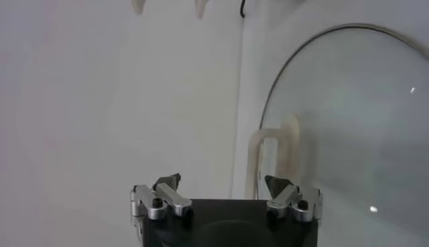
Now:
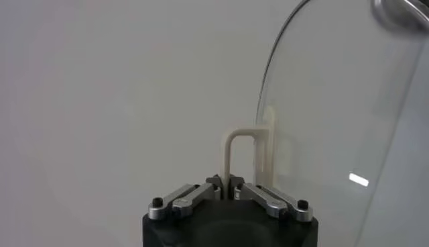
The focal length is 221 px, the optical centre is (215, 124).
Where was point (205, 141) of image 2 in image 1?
[46, 134]
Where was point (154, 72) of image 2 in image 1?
out of view
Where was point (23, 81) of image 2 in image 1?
out of view
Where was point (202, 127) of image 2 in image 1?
[40, 117]
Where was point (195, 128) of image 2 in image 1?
[31, 120]
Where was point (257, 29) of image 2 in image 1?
[87, 12]
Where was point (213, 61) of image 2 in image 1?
[42, 45]
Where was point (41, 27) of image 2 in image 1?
out of view
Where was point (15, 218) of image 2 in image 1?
out of view
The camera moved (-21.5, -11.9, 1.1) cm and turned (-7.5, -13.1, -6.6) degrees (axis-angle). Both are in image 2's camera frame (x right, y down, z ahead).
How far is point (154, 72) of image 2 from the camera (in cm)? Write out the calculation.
Same point in image 1: out of view, so can't triangulate
Estimated depth ≈ 47.8 cm
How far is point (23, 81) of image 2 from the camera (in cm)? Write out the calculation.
Same point in image 1: out of view, so can't triangulate
Estimated depth ≈ 49.0 cm
